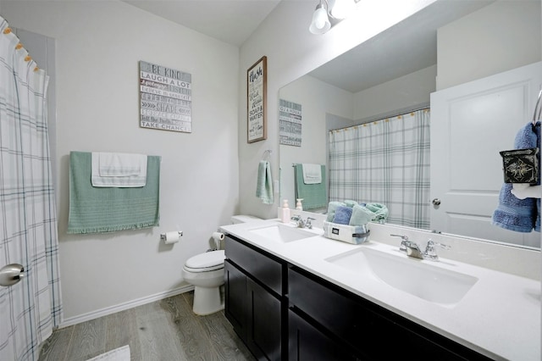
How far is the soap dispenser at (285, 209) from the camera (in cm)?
173.5
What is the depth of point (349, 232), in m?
1.140
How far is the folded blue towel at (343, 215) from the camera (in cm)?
122.9
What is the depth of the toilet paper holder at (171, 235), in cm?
205.1
